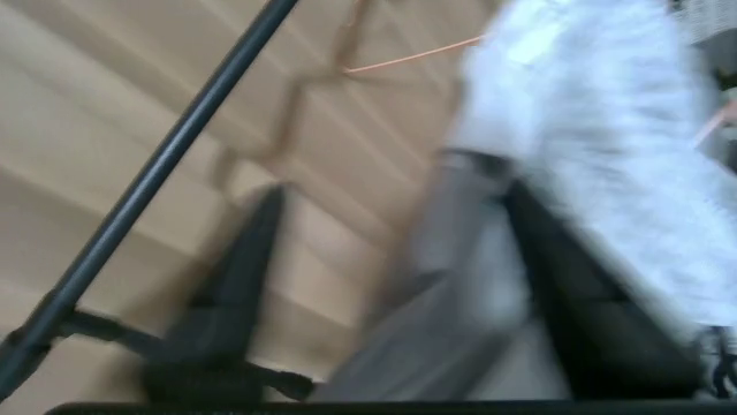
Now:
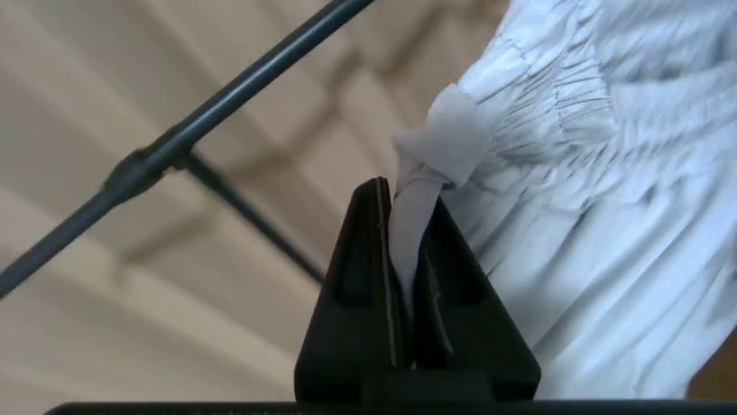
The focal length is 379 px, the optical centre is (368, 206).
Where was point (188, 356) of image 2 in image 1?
out of view
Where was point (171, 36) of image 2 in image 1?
[36, 192]
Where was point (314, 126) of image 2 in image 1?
[221, 224]
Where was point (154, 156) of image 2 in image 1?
[35, 332]
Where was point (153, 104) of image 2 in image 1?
[36, 266]
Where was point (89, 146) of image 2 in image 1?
out of view
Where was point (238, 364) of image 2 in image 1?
out of view
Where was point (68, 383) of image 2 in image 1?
out of view
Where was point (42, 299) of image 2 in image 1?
out of view
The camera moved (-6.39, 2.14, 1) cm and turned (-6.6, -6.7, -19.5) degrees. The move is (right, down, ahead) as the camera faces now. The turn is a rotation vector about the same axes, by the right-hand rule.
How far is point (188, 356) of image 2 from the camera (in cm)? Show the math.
In image 1: out of view, so can't triangulate
Estimated depth ≈ 76.0 cm
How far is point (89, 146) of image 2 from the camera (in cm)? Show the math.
In image 1: out of view, so can't triangulate
Estimated depth ≈ 49.8 cm
